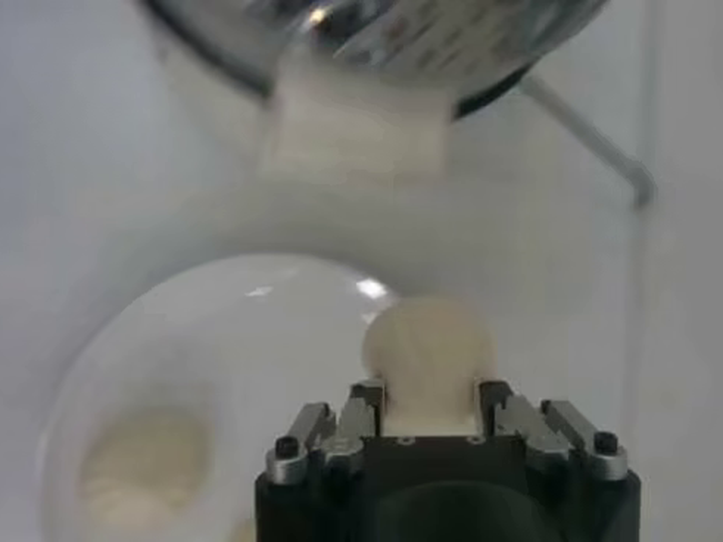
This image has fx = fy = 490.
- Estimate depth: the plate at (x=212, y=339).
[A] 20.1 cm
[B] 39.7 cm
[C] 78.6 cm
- B
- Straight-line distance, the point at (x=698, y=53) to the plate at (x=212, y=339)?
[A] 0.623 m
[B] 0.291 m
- A
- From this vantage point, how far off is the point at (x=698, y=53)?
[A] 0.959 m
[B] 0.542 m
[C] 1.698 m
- B
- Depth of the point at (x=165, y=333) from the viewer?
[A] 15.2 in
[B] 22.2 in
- A
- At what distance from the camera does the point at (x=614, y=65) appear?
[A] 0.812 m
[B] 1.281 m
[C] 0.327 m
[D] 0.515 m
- D
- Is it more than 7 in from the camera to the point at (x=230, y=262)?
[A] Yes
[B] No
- A
